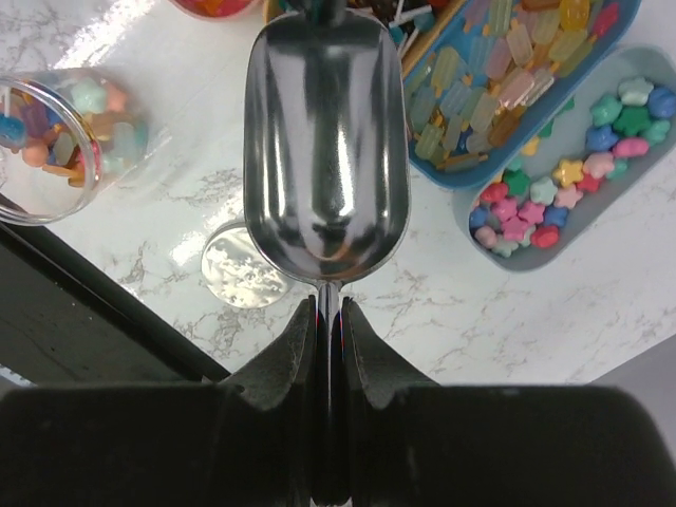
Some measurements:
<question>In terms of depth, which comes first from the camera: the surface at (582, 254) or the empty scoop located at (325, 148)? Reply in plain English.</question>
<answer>The empty scoop located at (325, 148), it seems.</answer>
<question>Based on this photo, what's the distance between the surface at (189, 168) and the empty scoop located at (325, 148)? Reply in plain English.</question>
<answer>Somewhere around 10.5 inches.</answer>
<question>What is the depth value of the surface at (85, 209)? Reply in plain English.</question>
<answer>13.7 inches.</answer>
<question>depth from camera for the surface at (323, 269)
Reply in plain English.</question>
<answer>I'd estimate 4.3 inches.</answer>
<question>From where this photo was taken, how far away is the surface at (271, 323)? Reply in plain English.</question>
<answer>Estimated at 16.4 inches.</answer>
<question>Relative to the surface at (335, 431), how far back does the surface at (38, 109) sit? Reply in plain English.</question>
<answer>7.3 inches more distance.</answer>
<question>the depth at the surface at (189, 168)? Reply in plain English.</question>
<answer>Depth: 13.4 inches.</answer>
